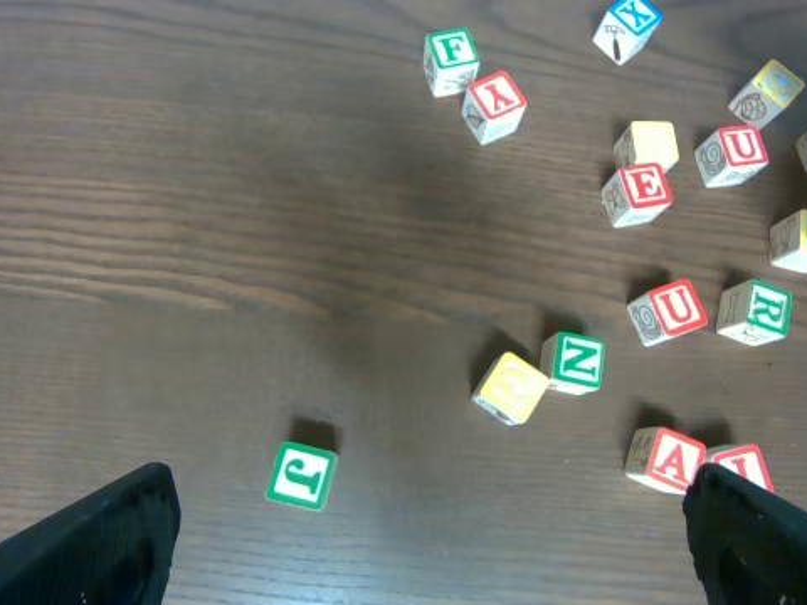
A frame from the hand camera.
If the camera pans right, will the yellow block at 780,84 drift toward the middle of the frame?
yes
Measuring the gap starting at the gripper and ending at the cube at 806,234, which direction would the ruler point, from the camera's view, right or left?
right
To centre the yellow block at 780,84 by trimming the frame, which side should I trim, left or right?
left
